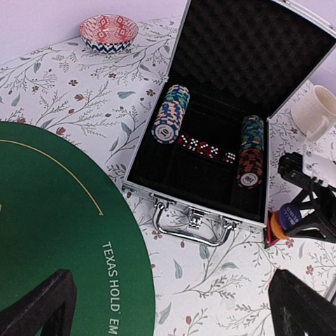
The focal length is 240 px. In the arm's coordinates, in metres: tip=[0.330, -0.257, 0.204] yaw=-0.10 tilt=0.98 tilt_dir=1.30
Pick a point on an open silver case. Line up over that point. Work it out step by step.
Open silver case: pixel (194, 204)
Going straight down, the gripper lands at: (131, 286)
Gap right in the image ≈ 0.070 m
Gap up in the image ≈ 0.103 m
Image right, in the arm's axes = (cos(yaw), sin(yaw)) = (cos(-0.10), sin(-0.10)) = (0.995, -0.100)
Image up, in the arm's axes = (-sin(yaw), cos(yaw)) = (0.100, 0.995)
Move = gap right × image right + gap up × image up = 0.070 × (0.995, -0.100) + 0.103 × (0.100, 0.995) = (0.080, 0.095) m
Goal = tip + move = (0.330, -0.257) + (0.080, 0.095) = (0.410, -0.162) m
Distance to move = √(0.080² + 0.095²) = 0.124 m
Already lined up (within 0.02 m)? 0.124 ≥ 0.02, so no
